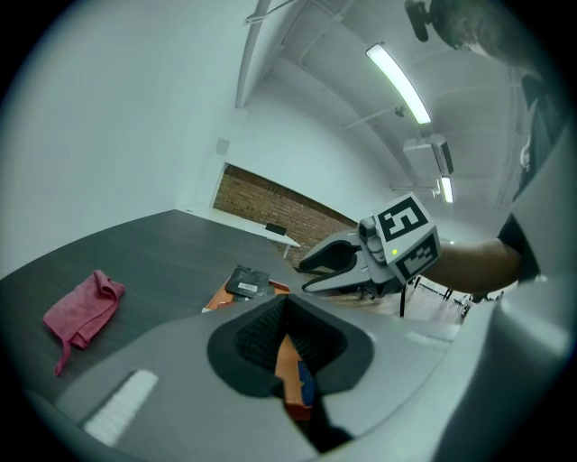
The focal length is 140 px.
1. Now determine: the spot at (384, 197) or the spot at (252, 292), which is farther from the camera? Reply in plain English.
Seen from the camera, of the spot at (384, 197) and the spot at (252, 292) the further one is the spot at (384, 197).
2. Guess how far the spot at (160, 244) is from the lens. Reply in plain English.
The spot at (160, 244) sits 0.35 metres from the camera.
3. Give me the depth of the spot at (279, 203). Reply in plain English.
The range from the camera to the spot at (279, 203) is 2.02 metres.
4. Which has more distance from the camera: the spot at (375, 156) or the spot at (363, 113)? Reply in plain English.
Given the spot at (363, 113) and the spot at (375, 156), the farther one from the lens is the spot at (375, 156).
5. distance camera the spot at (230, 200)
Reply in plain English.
The scene depth at the spot at (230, 200) is 1.75 metres.
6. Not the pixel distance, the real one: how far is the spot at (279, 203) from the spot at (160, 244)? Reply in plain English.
Taking depth into account, the spot at (279, 203) and the spot at (160, 244) are 1.75 metres apart.
